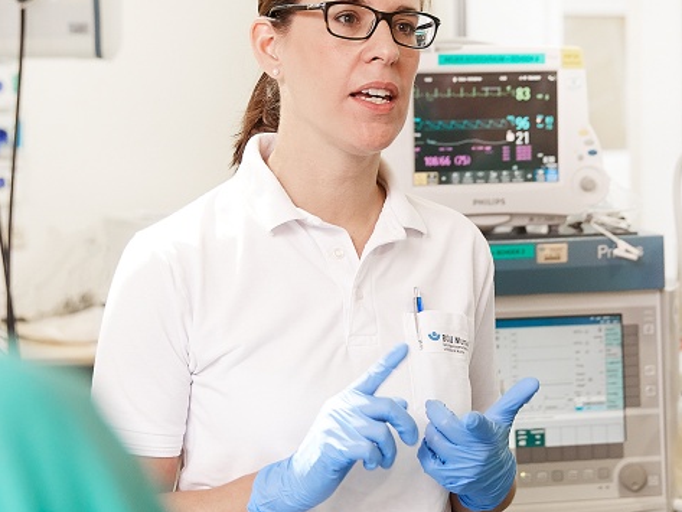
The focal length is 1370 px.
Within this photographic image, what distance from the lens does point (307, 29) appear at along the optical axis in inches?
69.6

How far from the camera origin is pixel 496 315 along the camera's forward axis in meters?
2.29

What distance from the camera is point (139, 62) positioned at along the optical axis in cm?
402

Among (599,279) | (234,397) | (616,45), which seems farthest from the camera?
(616,45)

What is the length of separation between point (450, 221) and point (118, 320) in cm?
47

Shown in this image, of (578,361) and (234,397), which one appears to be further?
(578,361)

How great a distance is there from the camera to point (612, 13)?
3.69 meters

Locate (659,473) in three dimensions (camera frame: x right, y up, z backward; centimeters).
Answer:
(55, -38, -233)

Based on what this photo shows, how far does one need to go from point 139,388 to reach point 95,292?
230 cm

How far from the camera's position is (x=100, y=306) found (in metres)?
3.80

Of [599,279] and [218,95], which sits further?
[218,95]

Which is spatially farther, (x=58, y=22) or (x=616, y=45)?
(x=616, y=45)

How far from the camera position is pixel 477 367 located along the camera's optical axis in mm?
1855

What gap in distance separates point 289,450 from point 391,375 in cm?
16

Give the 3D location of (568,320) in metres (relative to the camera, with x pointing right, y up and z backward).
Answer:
(0.39, -0.11, -2.30)

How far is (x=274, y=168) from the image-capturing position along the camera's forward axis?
5.87 feet

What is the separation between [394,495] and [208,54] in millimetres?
2623

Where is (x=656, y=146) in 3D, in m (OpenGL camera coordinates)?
(0.84, 0.29, -3.59)

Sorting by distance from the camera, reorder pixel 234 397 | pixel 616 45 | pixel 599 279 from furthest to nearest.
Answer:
pixel 616 45
pixel 599 279
pixel 234 397

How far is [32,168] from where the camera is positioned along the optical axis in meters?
3.94

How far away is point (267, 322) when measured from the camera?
1.67 m

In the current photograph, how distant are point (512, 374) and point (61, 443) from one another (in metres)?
1.87
